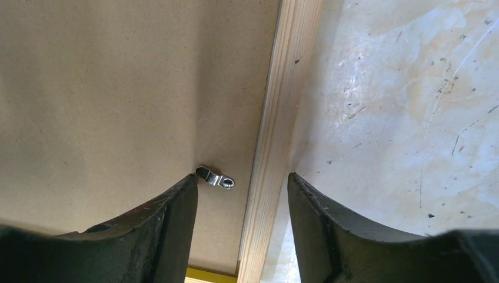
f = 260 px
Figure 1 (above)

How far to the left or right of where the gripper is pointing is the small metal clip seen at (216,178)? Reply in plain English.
Laterally, the small metal clip seen at (216,178) lies away from the gripper tips by 0.016 m left.

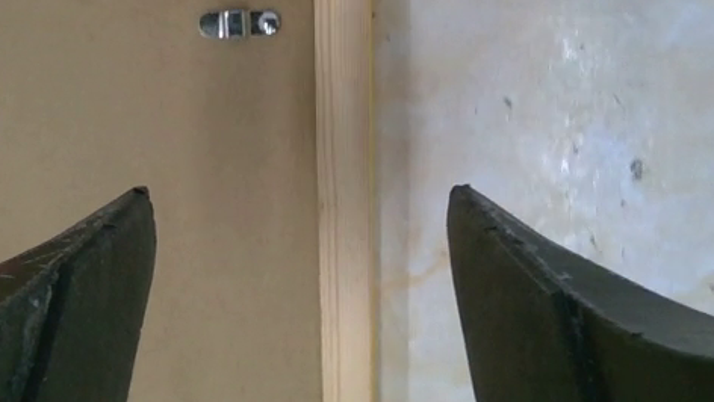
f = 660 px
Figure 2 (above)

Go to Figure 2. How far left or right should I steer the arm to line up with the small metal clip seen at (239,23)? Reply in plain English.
The arm's lateral step to align the jaws with the small metal clip seen at (239,23) is 0.019 m left.

